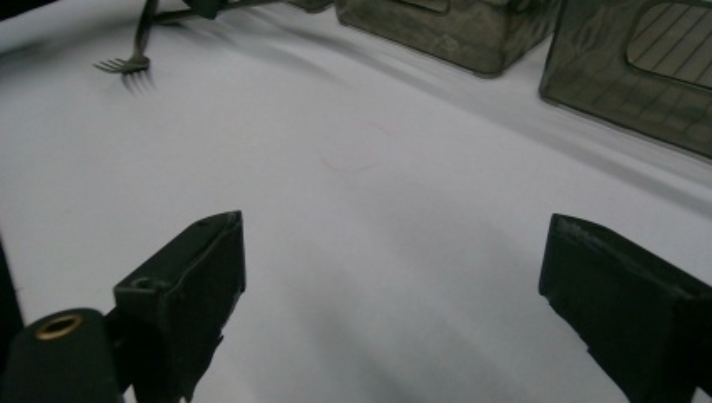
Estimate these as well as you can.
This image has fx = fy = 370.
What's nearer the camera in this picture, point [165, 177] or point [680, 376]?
point [680, 376]

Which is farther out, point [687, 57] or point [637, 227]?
point [687, 57]

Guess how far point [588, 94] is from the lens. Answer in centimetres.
18.1 centimetres

